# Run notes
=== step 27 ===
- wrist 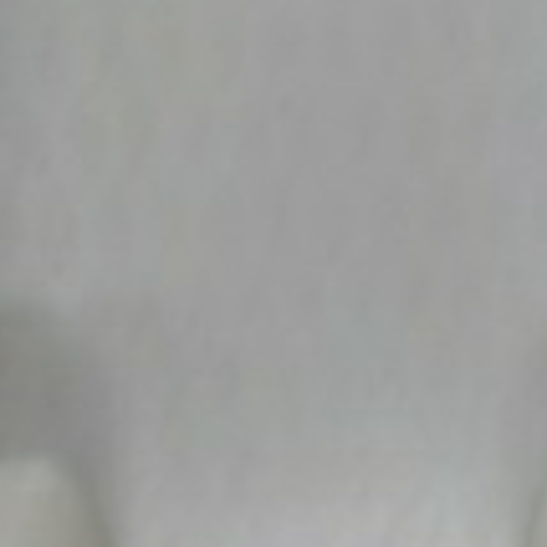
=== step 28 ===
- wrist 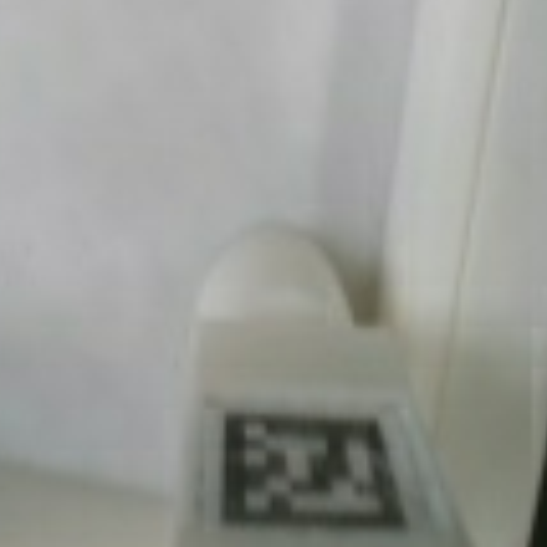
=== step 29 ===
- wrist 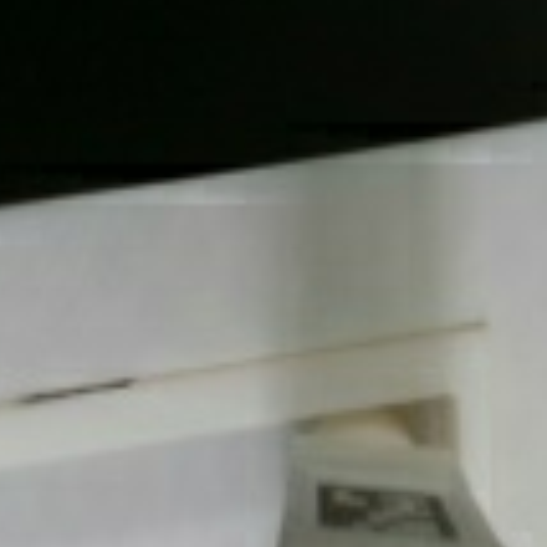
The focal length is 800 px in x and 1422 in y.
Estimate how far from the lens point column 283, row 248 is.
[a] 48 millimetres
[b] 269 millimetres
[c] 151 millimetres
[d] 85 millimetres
c
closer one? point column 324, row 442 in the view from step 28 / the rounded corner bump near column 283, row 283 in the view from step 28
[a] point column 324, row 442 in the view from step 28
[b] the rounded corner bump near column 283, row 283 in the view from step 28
a
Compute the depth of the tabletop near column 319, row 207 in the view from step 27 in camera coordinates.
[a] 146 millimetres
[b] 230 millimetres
a
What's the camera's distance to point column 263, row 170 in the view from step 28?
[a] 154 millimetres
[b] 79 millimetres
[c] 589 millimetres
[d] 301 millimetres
a
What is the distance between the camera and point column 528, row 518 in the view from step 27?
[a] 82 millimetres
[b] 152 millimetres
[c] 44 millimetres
b
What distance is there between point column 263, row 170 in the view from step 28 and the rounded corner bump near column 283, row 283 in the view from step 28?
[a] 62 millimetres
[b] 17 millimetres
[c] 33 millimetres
b
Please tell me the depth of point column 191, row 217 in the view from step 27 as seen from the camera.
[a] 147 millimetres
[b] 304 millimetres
a
